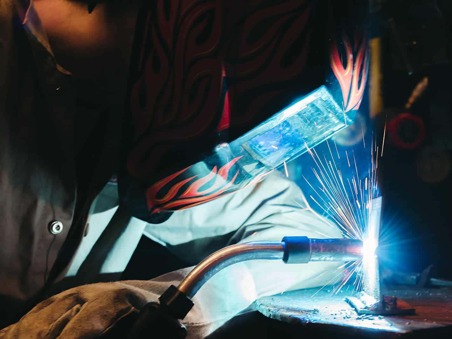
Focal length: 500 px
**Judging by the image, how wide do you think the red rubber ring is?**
About 55 mm

